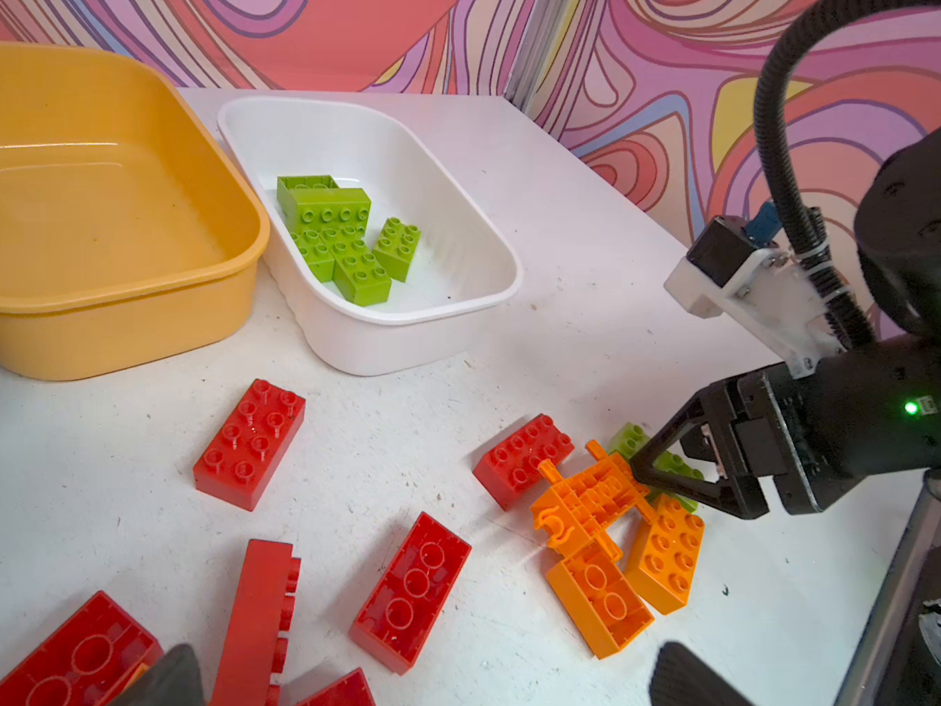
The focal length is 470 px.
Input: If the studs-up brick located at (235, 465) had to be moved to sit on the centre marker, should it go right or left?
Output: right
Input: Which direction would be a mistaken instruction for sliding from the studs-up brick located at (235, 465) over to the small green brick located at (397, 244) in this image, right or left?
Output: left
